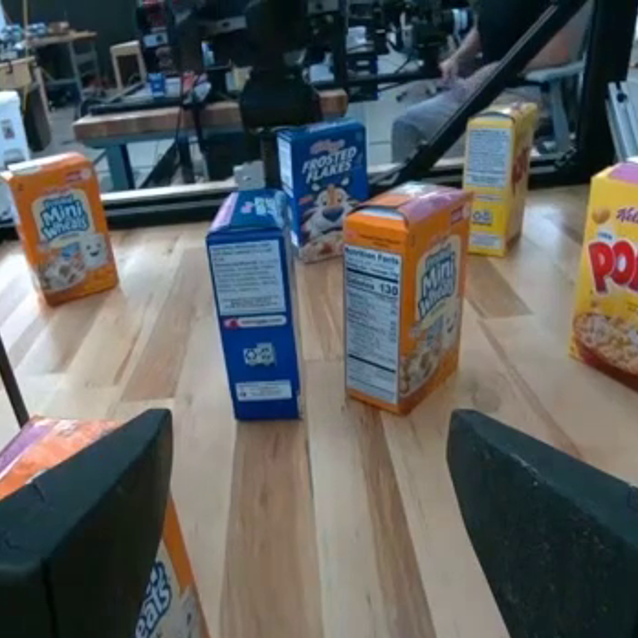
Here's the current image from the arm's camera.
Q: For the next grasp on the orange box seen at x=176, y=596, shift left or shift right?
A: left
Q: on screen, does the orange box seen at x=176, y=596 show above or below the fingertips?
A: below
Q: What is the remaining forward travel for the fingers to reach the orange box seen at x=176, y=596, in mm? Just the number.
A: 56
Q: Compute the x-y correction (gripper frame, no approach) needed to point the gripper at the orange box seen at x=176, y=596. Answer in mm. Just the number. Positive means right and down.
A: [-39, 91]
